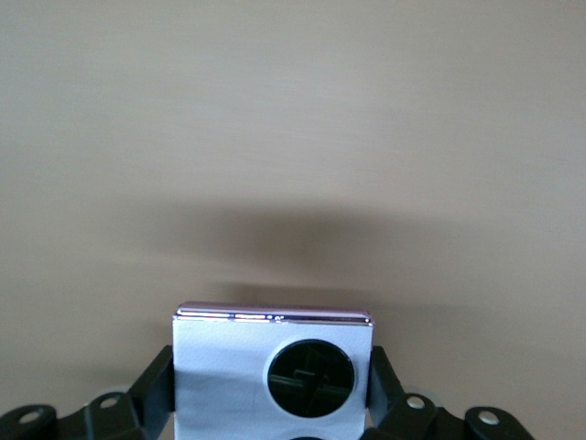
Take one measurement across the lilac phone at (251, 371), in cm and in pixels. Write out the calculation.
Actual size ≈ 7.1 cm
Endpoints: (175, 371), (367, 371)
Apparent size = 367 − 175 = 192 px
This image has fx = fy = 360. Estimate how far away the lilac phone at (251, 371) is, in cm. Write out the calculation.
Distance = focal length × actual size / apparent size = 360 × 7.1 / 192 = 13.3 cm
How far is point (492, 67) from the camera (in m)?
0.186
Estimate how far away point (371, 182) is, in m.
0.195
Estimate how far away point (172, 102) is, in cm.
18.7
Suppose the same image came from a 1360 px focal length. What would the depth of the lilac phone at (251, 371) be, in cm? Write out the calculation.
Distance = focal length × actual size / apparent size = 1360 × 7.1 / 192 = 50.3 cm
